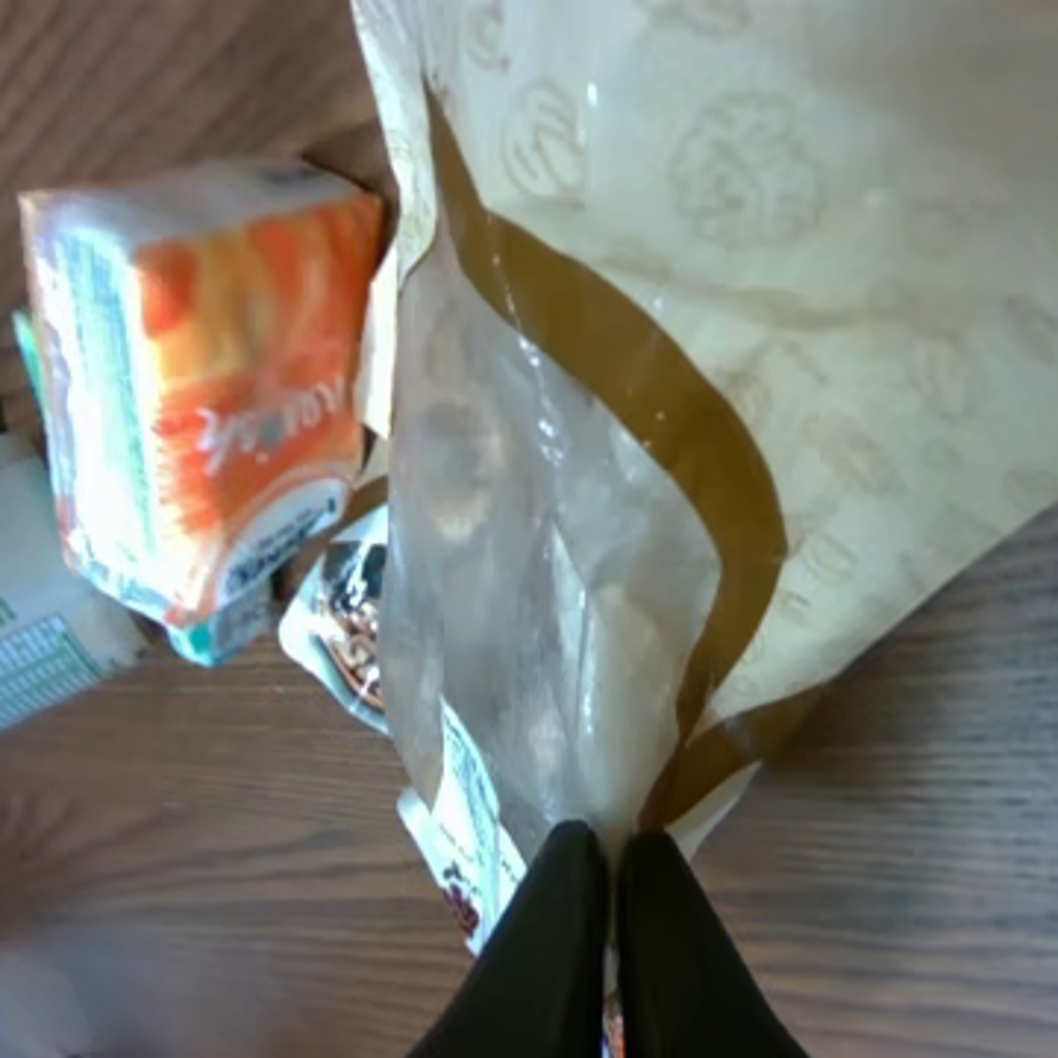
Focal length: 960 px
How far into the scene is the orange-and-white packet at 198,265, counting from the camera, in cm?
Approximately 15.0 cm.
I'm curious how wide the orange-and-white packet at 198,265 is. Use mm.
Approximately 55 mm.
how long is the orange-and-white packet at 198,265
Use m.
Approximately 0.077 m.
